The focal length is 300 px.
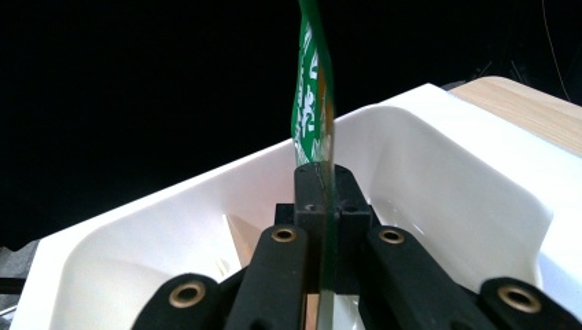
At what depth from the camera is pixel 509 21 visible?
1.058 metres

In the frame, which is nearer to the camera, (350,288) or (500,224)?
(350,288)

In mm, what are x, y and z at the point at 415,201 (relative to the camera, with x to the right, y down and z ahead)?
(97, 28, 231)

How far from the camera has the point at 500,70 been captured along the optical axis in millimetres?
1157

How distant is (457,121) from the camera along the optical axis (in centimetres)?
33.2

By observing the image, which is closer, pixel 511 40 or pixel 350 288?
pixel 350 288

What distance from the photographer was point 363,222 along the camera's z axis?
0.248 ft

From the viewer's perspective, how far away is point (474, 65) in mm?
1144

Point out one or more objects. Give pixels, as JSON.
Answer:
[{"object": "thin green packet", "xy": [312, 103]}]

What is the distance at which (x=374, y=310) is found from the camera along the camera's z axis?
6.9 centimetres

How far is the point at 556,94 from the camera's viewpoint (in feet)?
3.449

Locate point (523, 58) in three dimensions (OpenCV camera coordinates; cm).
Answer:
(84.8, -38.6, 107.7)

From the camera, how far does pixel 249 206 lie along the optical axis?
0.715 ft

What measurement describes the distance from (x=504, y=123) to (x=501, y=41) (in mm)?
1056

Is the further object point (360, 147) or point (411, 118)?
point (360, 147)

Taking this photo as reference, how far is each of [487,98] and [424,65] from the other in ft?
2.587

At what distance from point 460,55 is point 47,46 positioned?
126.5 centimetres

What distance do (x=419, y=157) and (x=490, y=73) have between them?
49.05 inches
